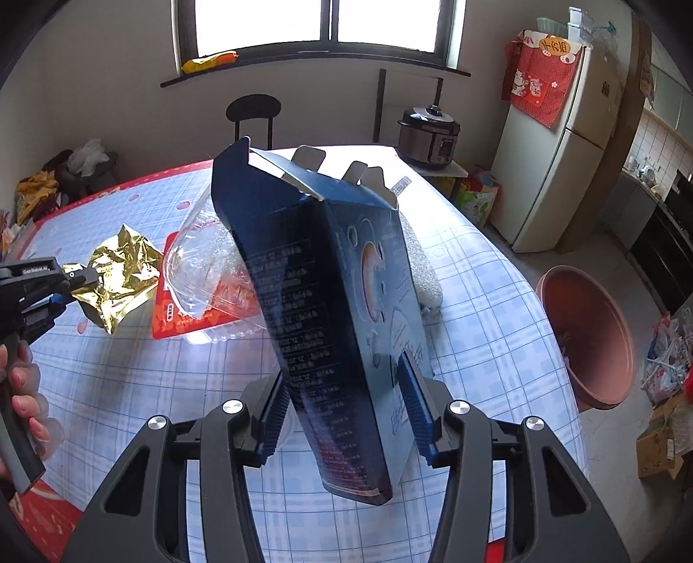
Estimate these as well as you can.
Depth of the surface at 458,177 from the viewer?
The depth of the surface at 458,177 is 115.3 cm.
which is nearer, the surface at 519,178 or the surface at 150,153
Of the two, the surface at 519,178 and the surface at 150,153, the one nearest the camera is the surface at 150,153.
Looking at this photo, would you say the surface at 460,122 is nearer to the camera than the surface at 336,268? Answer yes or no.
no
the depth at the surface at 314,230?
From the look of it, the surface at 314,230 is 7.5 cm from the camera.
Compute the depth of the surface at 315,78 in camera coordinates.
The distance from the camera to the surface at 315,78 is 96.6 cm.
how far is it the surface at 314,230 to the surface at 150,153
As the crow flies, the surface at 314,230 to the surface at 150,153 is 148.1 cm.
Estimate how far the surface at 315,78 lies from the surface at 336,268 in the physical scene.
The distance of the surface at 336,268 from the surface at 315,78 is about 133.2 cm.
